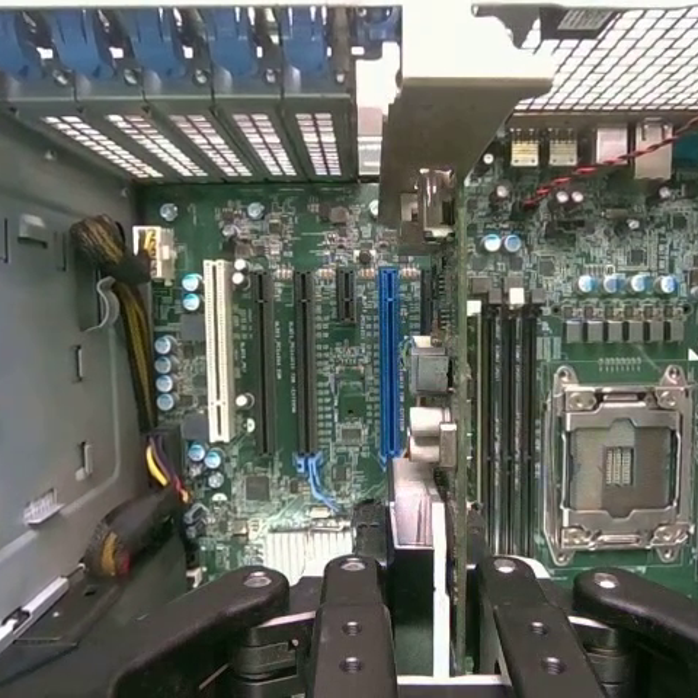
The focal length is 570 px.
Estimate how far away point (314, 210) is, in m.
0.28
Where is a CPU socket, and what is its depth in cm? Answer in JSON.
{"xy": [620, 454], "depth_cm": 28.7}
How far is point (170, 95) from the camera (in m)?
0.17
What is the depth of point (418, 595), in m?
0.12
